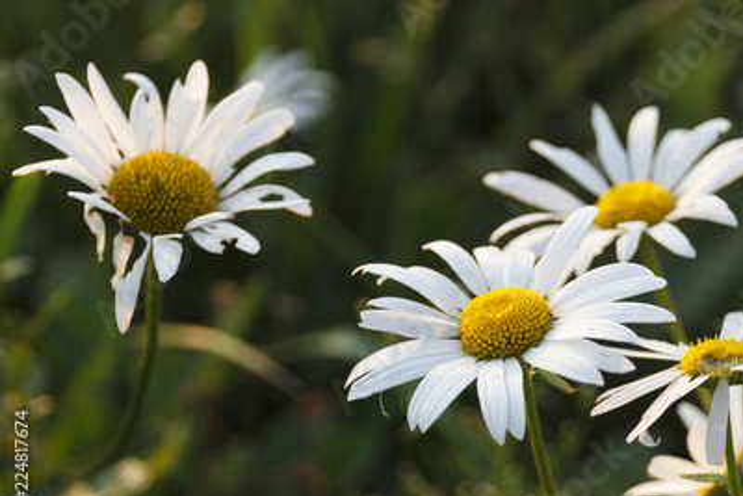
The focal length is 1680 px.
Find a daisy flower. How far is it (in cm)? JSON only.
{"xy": [502, 327], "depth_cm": 24.8}
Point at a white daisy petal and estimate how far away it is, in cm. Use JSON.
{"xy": [400, 365], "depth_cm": 24.3}
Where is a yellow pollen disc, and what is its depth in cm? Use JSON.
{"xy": [162, 192], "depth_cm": 26.7}
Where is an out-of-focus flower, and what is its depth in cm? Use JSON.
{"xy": [632, 186], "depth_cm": 29.1}
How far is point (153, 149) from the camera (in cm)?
28.1
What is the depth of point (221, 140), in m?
0.280
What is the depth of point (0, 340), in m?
0.383
